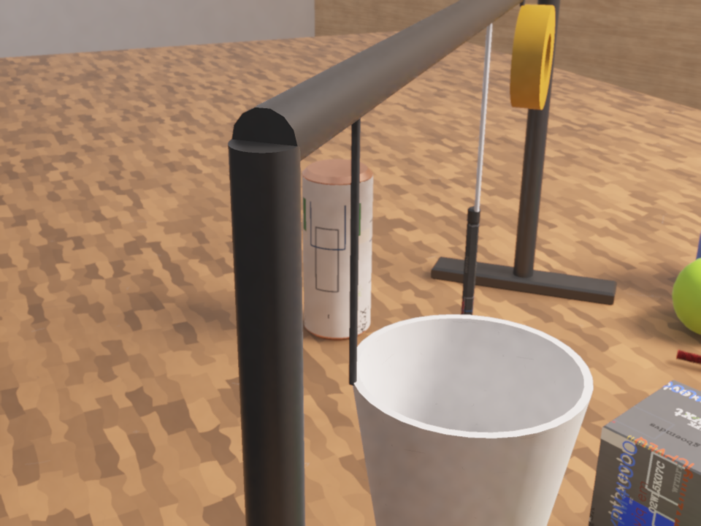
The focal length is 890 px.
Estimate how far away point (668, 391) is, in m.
0.446
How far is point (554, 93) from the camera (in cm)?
151.2
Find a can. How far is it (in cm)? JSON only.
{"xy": [334, 248], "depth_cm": 65.8}
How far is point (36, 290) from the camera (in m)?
0.773
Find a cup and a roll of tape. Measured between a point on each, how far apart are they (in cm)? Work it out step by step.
Cup: at (472, 397), depth ≈ 37.6 cm
Roll of tape: at (531, 56), depth ≈ 55.1 cm
Gap in the image plane ≈ 19.5 cm
Depth gap = 55.1 - 37.6 = 17.5 cm
Total distance = √(gap in the image plane² + depth gap²) = √(19.5² + 17.5²) = 26.2 cm
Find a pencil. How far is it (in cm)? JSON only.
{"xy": [470, 261], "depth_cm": 52.8}
